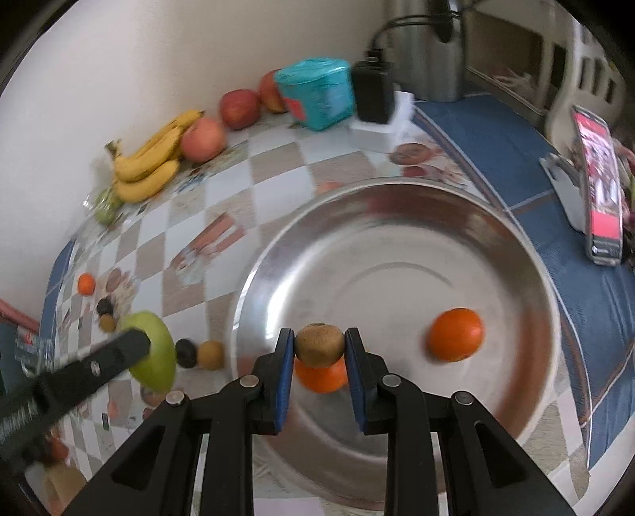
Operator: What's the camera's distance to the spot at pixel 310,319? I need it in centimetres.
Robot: around 18.2 centimetres
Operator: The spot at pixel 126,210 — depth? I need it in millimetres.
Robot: around 356 millimetres
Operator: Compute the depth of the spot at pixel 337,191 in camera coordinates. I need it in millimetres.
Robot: around 185 millimetres
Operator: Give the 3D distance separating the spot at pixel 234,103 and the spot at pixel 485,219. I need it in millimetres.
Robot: around 375 millimetres
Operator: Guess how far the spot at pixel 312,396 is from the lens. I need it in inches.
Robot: around 6.1 inches
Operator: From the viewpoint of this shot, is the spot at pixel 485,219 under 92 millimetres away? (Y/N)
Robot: N
